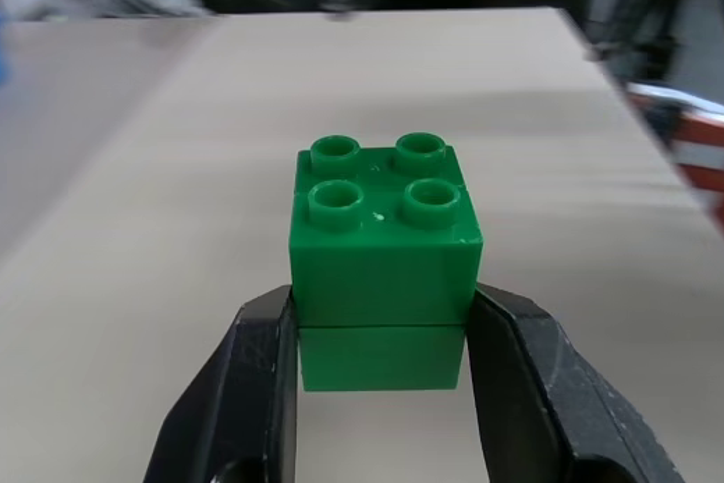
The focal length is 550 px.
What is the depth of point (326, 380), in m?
0.111
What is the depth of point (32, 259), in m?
0.297
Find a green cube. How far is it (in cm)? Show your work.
Position in the image: (386, 242)
Opposite edges: (291, 231), (479, 229)
Size in pixels = √((479 − 291)² + (231 − 229)²) = 188 px
Physical size ≈ 3.1 cm
Depth = focal length × physical size ÷ size in pixels = 550 × 3.1 ÷ 188 = 9.1 cm
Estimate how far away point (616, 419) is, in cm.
6.4
